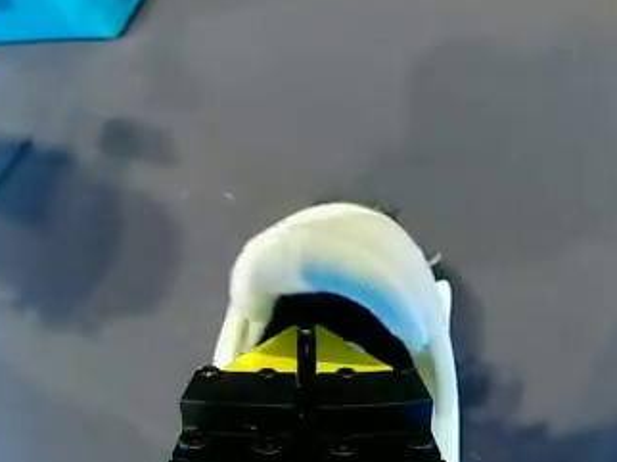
Query: is point 192,152 further away than 500 mm from cam
Result: no
Query: How much distance lies between point 119,434 and point 33,91, point to point, in millimetres?
Result: 248
Query: How far does point 432,129 lie from the point of view of this shot, in millimetres?
Result: 202
